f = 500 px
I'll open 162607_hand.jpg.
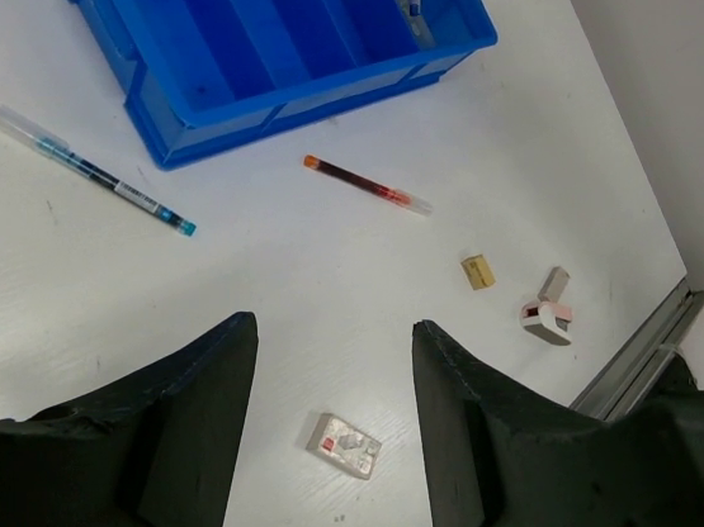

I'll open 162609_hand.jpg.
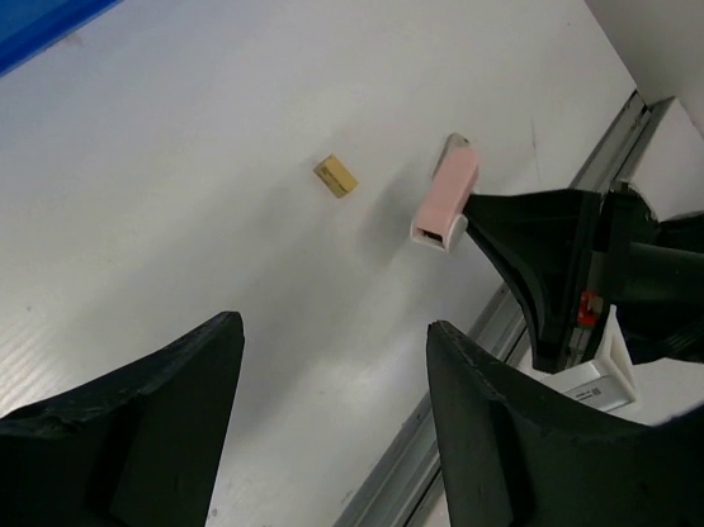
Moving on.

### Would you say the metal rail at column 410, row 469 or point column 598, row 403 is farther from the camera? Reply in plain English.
I'd go with the metal rail at column 410, row 469.

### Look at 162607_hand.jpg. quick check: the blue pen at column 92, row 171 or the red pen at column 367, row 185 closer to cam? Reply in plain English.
The blue pen, it seems.

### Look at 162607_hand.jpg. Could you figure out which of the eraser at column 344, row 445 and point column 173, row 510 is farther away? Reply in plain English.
The eraser at column 344, row 445, by depth.

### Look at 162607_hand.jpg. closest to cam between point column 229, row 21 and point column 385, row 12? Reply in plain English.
Point column 229, row 21, it seems.

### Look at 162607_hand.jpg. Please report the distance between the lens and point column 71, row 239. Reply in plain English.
Its depth is about 0.322 m.

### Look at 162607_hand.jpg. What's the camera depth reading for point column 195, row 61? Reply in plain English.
0.396 m, roughly.

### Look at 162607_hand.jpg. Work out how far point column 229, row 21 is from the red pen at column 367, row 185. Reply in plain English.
About 0.176 m apart.

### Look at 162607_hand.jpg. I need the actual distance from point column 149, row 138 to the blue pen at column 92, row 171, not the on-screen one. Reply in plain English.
About 0.046 m, straight-line.

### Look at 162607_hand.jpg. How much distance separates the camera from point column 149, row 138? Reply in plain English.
Estimated at 0.354 m.

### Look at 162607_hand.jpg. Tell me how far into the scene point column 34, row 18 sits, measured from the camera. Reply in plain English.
Roughly 0.340 m from the viewpoint.

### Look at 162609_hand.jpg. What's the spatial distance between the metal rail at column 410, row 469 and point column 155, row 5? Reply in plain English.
It's about 0.417 m.

